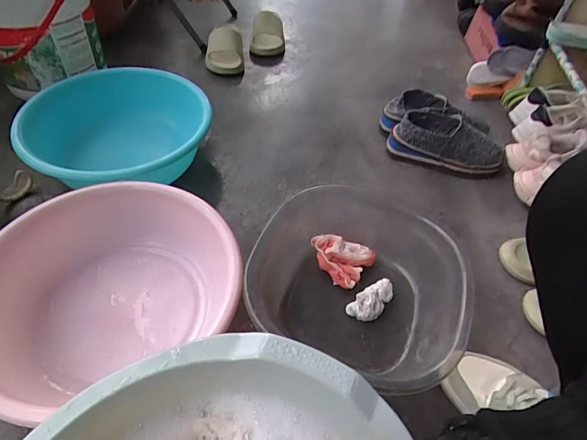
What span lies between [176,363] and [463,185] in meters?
0.69

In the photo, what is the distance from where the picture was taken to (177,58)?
955 millimetres

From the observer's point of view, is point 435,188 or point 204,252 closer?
point 204,252

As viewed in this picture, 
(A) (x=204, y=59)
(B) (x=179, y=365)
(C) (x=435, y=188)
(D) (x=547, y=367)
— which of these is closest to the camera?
(B) (x=179, y=365)

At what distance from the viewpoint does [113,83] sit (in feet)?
2.58

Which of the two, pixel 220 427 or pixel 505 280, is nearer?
pixel 220 427

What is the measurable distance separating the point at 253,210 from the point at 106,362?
0.34 meters

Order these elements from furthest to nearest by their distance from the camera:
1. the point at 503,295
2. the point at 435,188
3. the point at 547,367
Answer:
the point at 435,188 > the point at 503,295 > the point at 547,367

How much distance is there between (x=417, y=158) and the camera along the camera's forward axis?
2.705 ft

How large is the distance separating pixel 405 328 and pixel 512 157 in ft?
1.57

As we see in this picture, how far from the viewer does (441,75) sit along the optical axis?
119.2 centimetres

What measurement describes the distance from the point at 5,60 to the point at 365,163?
757mm

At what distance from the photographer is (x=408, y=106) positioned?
2.989 feet

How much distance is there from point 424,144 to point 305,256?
1.189 ft

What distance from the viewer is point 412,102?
0.91 metres

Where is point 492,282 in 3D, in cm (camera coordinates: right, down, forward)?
(33.2, 10.4, 64.2)

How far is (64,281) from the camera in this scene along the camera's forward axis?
584 millimetres

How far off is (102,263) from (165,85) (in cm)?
38.7

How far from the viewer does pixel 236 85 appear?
0.98 m

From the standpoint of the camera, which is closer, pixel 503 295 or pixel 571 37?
pixel 503 295

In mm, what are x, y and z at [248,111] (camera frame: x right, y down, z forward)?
(-109, -263, 929)

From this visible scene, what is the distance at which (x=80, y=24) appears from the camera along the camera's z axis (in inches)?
30.24

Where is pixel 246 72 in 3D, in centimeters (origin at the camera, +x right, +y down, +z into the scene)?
(-12.2, -38.1, 99.2)
